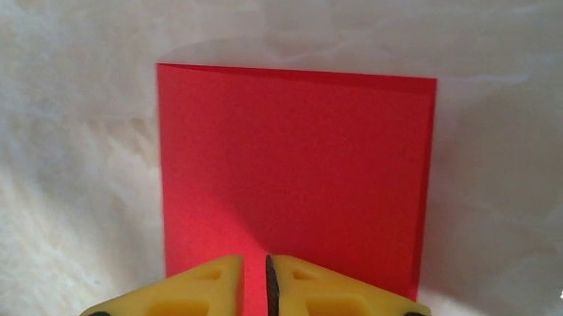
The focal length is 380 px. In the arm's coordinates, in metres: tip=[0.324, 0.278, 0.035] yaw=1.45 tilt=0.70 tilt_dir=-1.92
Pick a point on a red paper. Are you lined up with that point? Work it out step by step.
Red paper: at (299, 164)
Where the gripper would land, going straight down: (304, 236)
Offset right in the image ≈ -0.003 m
Offset up in the image ≈ 0.021 m
Image right, in the arm's axes = (cos(yaw), sin(yaw)) = (cos(1.45), sin(1.45)) = (0.121, 0.993)
Image up, in the arm's axes = (-sin(yaw), cos(yaw)) = (-0.993, 0.121)
Move = offset right * image right + offset up * image up = -0.003 * (0.121, 0.993) + 0.021 * (-0.993, 0.121) = (-0.021, 0.000) m
Goal = tip + move = (0.324, 0.278) + (-0.021, 0.000) = (0.303, 0.278) m
Distance to move = sqrt((-0.021)^2 + 0.000^2) = 0.021 m
Lined up (within 0.02 m)? 0.021 >= 0.02, so no
